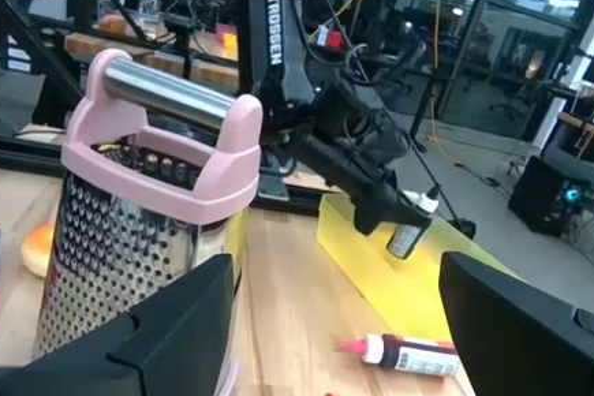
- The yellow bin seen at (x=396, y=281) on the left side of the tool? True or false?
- False.
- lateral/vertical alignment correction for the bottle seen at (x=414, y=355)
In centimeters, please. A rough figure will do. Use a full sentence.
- You point straight at the bottle seen at (x=414, y=355) after moving 10 centimetres to the right and 25 centimetres down.
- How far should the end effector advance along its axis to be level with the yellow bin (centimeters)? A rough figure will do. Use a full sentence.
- The forward offset of the yellow bin from the gripper's fingertips along the gripper's axis is 35 centimetres.
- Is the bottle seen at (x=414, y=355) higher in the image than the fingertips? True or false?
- False.
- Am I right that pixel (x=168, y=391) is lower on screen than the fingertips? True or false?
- True.
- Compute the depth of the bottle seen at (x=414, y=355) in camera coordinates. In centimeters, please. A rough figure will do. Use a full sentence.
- The depth at the bottle seen at (x=414, y=355) is 45 centimetres.
